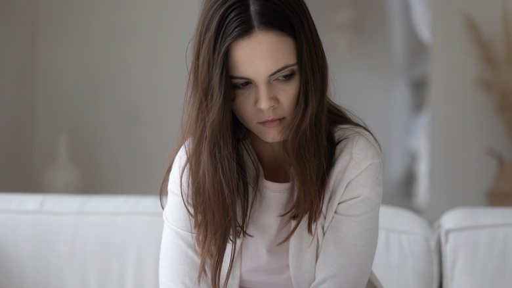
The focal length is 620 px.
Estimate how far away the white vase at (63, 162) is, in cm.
328.1
